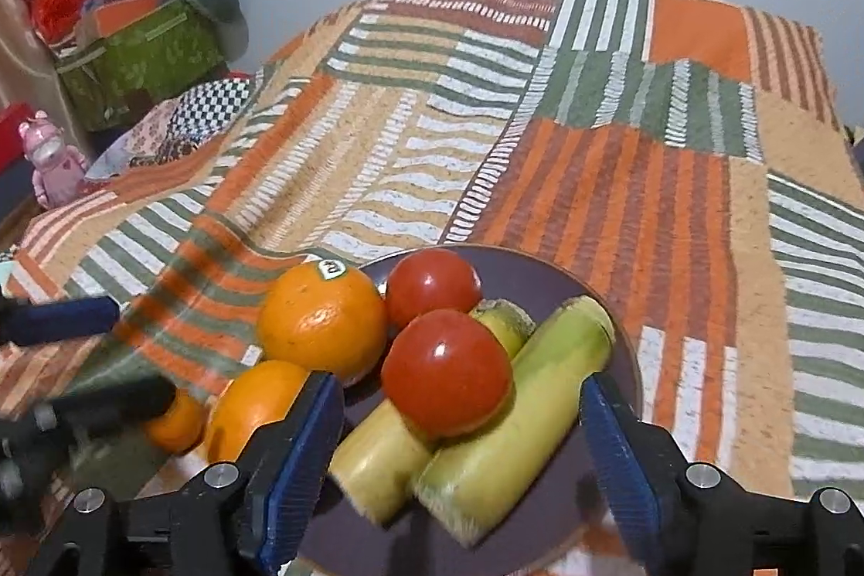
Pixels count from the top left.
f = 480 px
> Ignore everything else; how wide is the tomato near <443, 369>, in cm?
4.3 cm
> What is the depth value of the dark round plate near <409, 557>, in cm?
16.6 cm
